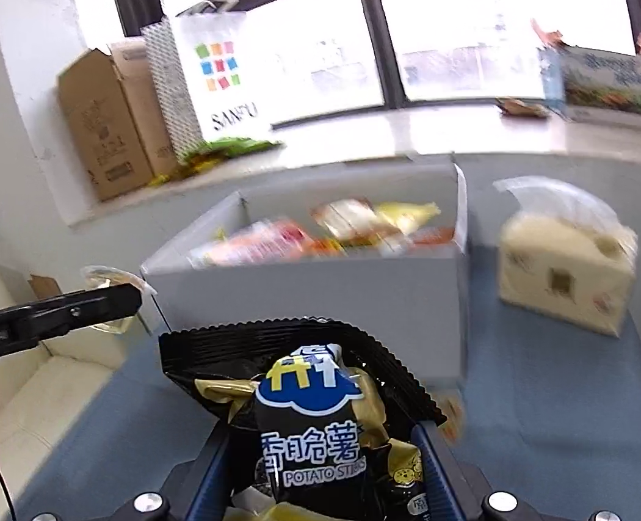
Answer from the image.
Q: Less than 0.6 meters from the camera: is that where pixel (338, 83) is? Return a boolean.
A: False
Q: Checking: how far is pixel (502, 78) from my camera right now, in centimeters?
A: 82 centimeters.
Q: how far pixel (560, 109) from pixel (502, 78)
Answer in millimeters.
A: 280 millimeters.
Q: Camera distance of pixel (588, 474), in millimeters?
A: 172 millimeters.
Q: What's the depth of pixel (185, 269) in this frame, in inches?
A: 12 inches.
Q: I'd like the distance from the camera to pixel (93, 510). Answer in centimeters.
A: 23 centimeters.
